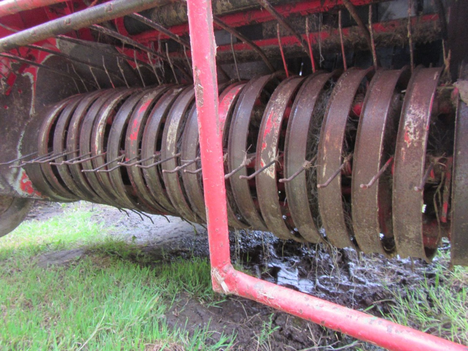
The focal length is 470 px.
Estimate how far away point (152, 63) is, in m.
1.942
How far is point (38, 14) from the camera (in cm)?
195.0
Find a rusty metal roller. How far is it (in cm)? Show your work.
Position in the image: (276, 156)
Edges: (37, 142), (463, 169)
Span in the image = sqrt((463 - 37)**2 + (169 - 142)**2) = 427 px
Physical span ~ 125.0 cm
Distance = focal length * physical span / span in the image = 470 * 125.0 / 427 = 137.6 cm
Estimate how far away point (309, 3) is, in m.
1.523
